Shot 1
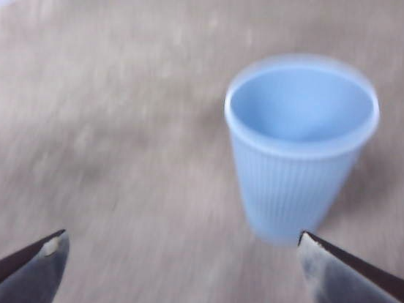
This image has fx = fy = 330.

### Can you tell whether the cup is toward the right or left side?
right

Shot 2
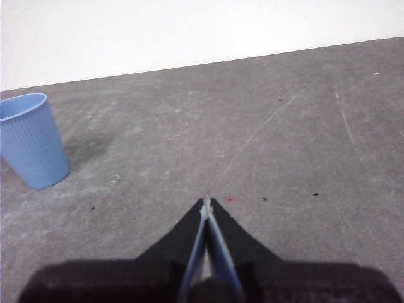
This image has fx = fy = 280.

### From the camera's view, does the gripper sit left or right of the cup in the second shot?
right

